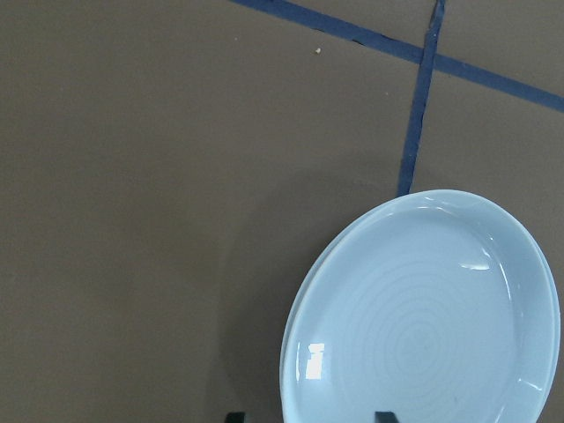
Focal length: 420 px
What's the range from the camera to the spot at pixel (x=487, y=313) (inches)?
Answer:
Around 10.4 in
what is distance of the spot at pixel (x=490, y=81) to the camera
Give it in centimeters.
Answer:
Around 26.1 cm
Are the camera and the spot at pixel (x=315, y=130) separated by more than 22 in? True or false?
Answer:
False
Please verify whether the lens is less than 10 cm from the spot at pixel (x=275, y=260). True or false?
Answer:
False
